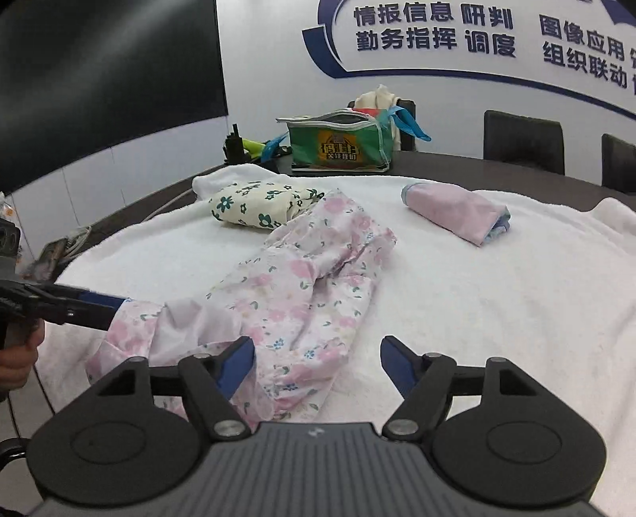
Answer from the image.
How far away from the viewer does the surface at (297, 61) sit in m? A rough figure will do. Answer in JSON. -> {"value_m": 2.3}
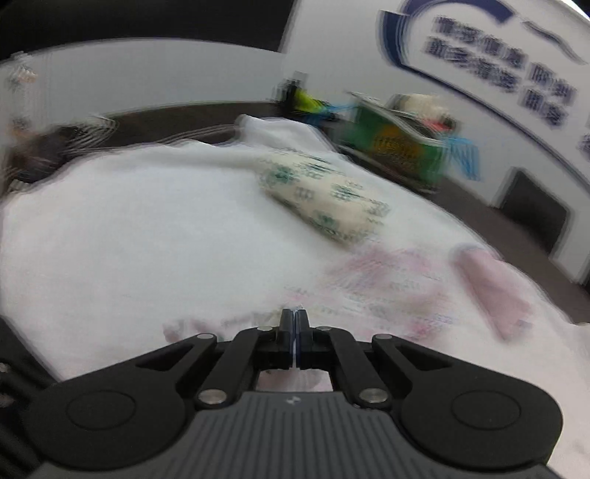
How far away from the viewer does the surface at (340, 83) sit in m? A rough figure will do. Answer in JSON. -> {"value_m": 2.3}
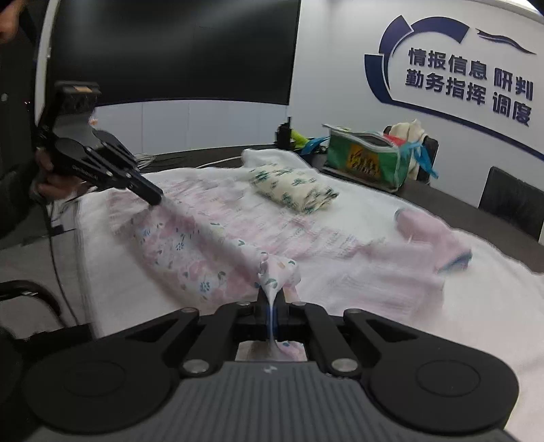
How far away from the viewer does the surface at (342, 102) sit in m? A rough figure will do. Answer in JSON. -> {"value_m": 2.6}
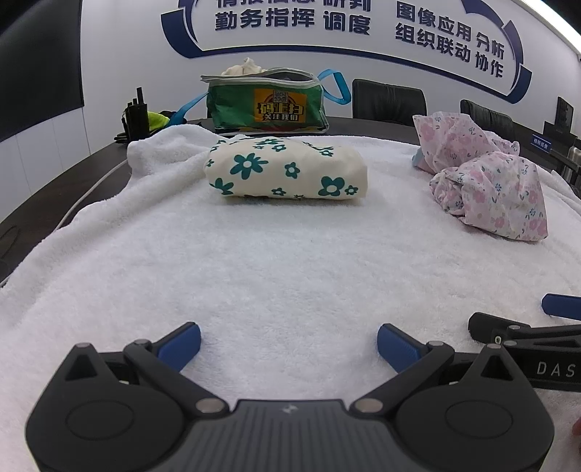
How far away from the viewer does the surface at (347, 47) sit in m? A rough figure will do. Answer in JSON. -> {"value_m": 1.8}
